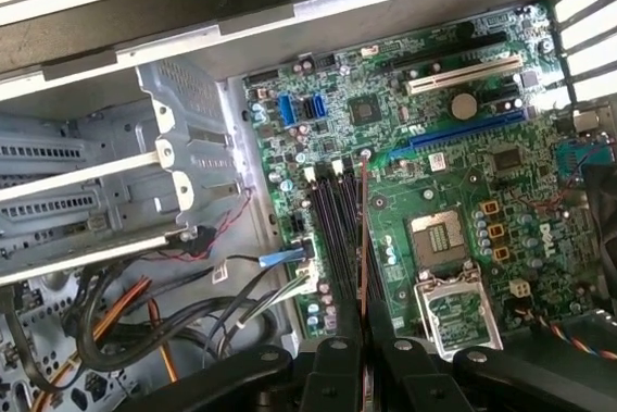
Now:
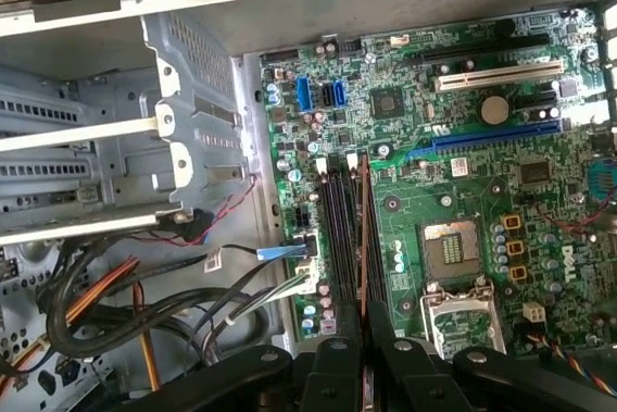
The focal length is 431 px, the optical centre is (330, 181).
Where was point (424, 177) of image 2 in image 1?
[405, 175]
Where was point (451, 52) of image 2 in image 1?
[418, 58]
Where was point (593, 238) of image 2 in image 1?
[566, 214]
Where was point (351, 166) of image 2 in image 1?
[337, 172]
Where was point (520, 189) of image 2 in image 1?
[496, 176]
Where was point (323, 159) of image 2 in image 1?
[311, 167]
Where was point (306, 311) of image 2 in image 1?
[310, 309]
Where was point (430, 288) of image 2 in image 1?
[422, 276]
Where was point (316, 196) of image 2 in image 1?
[308, 202]
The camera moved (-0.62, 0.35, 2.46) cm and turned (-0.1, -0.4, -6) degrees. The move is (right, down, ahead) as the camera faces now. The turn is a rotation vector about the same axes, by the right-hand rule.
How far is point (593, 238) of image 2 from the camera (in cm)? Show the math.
In image 1: (566, 214)
Lens distortion: small
With the camera's turn undone = (566, 214) rotated by (0.1, 0.4, 6) degrees = (565, 238)
Shift in x = 565 - 593 = -28 px
Pixels from centre = 565 - 330 = 235 px
Depth = (focal length * move right - pixels from centre * move ahead) / shift = (431 * (-0.62) - 235 * 2.46) / (-28) = (-267.22 - 578.1) / (-28) = -845.32 / (-28) = 30.2 cm
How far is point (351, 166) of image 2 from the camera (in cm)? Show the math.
In image 1: (337, 172)
Lens distortion: small
With the camera's turn undone = (337, 172) rotated by (0.1, 0.4, 6) degrees = (341, 172)
Shift in x = 341 - 351 = -10 px
Pixels from centre = 341 - 330 = 11 px
Depth = (focal length * move right - pixels from centre * move ahead) / shift = (431 * (-0.62) - 11 * 2.46) / (-10) = (-267.22 - 27.06) / (-10) = -294.28 / (-10) = 29.4 cm
